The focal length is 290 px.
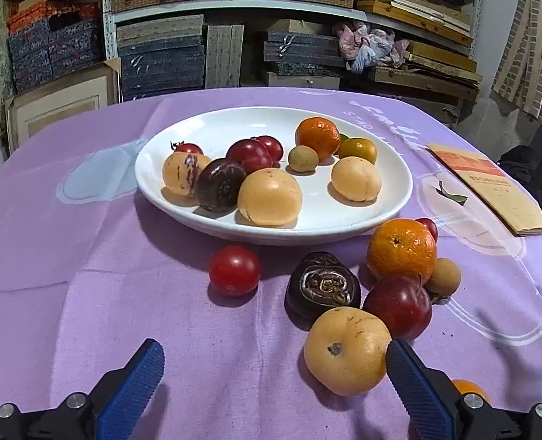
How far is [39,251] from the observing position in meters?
0.195

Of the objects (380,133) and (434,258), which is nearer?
(434,258)

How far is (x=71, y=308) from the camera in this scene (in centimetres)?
15.3

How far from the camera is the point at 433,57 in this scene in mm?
1149

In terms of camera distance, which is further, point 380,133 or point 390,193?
point 380,133

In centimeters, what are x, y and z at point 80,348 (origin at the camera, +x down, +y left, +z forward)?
(7.3, 11.7, 13.2)

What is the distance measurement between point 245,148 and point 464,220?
227 mm

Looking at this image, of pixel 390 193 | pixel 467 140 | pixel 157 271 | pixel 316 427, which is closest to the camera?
pixel 316 427

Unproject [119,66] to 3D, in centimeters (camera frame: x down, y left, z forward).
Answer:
(-69.4, 64.7, 99.3)

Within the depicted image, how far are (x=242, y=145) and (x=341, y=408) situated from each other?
20.7 cm

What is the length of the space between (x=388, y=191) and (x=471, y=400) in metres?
0.212

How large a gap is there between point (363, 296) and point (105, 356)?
0.166 metres

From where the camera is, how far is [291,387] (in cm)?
12.7

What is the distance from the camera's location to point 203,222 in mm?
169

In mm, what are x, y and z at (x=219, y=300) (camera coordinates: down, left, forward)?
(49, 32, 170)

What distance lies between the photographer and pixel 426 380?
0.226 ft

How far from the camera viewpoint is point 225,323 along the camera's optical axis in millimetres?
157

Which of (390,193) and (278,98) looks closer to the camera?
(390,193)

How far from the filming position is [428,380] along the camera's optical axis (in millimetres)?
69

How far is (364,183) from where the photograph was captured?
23.1 centimetres

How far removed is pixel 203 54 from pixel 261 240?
1.273m

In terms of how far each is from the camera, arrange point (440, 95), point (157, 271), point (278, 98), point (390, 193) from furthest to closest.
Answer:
point (440, 95) → point (278, 98) → point (390, 193) → point (157, 271)

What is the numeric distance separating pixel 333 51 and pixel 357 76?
0.565ft
